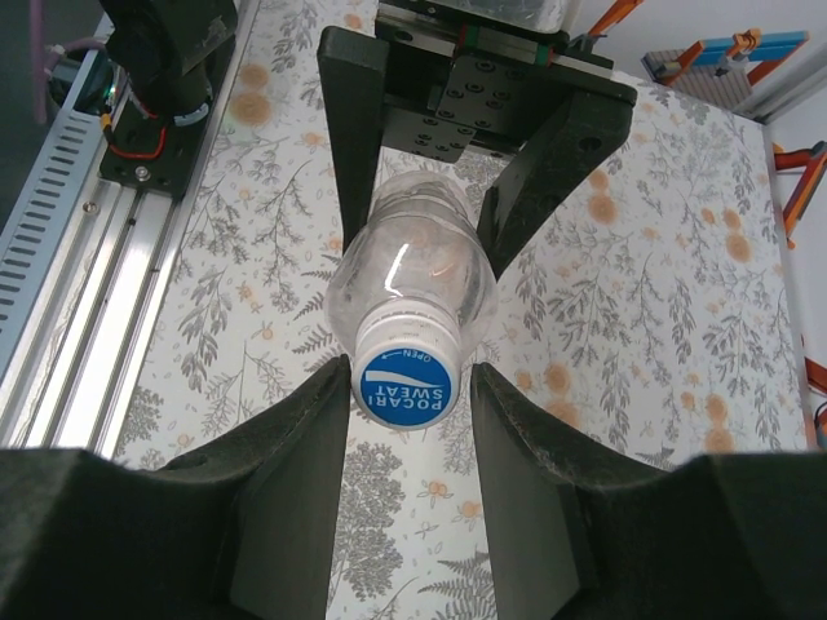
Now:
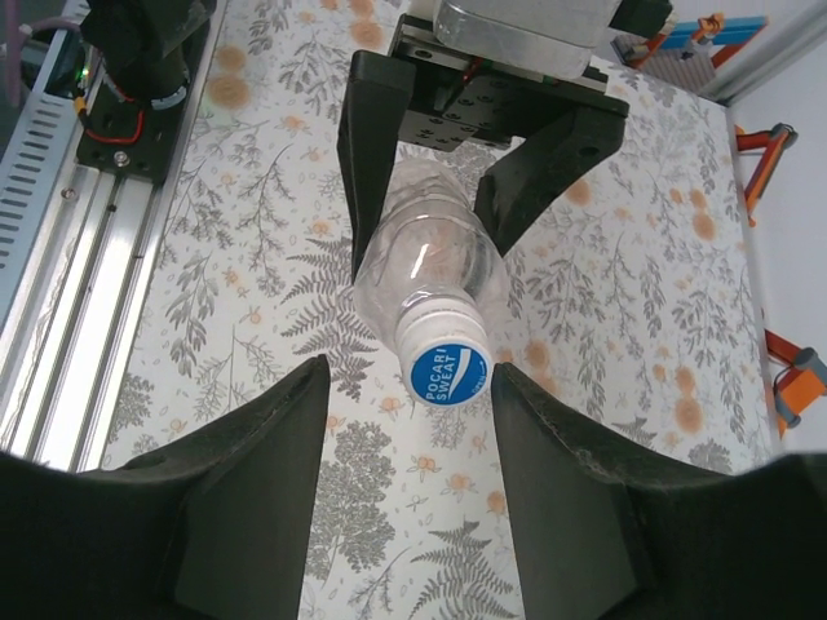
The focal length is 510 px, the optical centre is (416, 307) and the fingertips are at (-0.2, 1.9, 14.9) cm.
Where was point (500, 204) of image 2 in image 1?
[501, 213]
